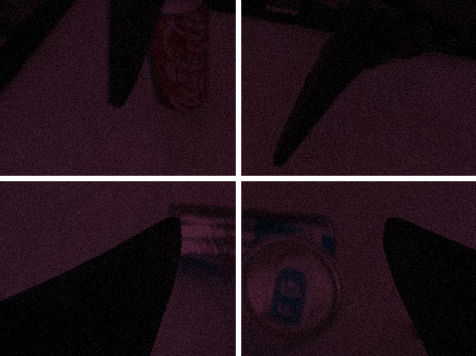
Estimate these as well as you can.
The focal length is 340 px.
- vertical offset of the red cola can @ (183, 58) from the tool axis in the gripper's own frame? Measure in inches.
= 1.9 up
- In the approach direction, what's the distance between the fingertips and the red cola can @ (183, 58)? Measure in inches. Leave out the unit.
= 9.6
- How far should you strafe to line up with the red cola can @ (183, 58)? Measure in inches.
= 2.9 left
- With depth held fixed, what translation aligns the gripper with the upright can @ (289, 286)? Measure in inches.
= 0.3 right; 1.9 down
